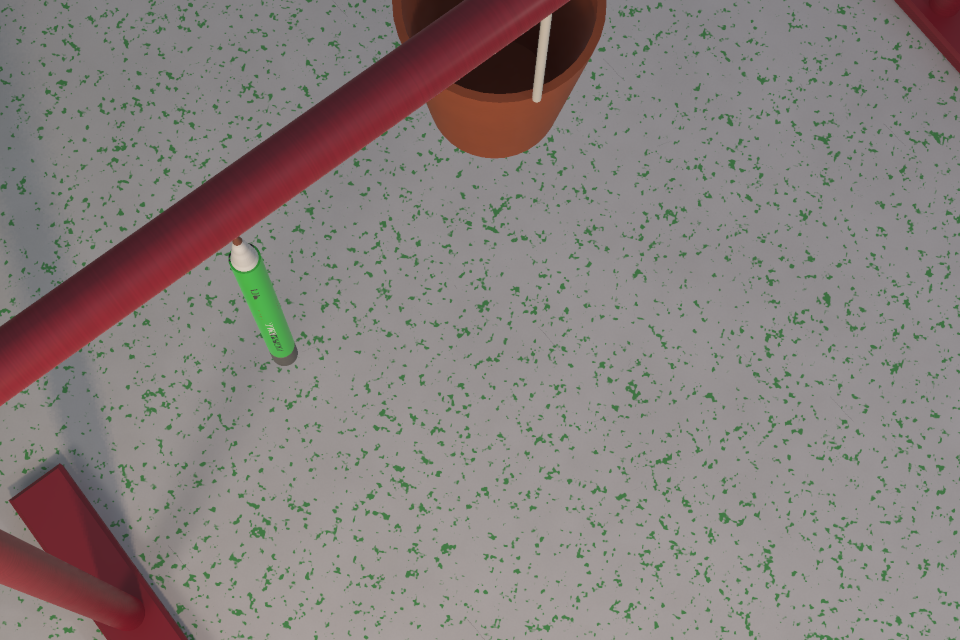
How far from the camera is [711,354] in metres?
0.854

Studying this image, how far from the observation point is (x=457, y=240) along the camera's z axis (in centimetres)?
86.8

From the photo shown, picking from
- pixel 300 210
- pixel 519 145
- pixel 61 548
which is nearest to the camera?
pixel 519 145

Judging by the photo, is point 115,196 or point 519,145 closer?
point 519,145

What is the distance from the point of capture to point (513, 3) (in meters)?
0.454

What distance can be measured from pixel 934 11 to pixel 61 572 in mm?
534

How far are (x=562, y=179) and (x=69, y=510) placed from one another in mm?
297

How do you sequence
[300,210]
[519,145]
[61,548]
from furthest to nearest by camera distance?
[300,210], [61,548], [519,145]

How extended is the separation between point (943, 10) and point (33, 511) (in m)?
0.525

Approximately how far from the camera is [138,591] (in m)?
0.809

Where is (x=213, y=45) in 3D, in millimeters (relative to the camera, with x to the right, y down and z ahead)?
(-140, -144, 893)

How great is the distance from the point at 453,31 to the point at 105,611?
0.375 metres

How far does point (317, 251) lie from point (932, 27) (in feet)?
1.121

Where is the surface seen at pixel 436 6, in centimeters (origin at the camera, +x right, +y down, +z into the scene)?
(-1.5, -11.0, 59.8)

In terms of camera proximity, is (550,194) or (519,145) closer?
(519,145)

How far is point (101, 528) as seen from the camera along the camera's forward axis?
32.15 inches

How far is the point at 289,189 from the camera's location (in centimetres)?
44.4

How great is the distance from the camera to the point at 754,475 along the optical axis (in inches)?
33.04

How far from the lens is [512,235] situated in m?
0.869

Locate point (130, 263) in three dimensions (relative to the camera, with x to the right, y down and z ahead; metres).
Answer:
(-0.089, -0.014, 0.434)

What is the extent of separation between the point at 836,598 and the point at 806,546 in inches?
1.12

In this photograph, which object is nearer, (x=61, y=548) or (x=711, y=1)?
(x=61, y=548)

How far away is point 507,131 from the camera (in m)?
0.588
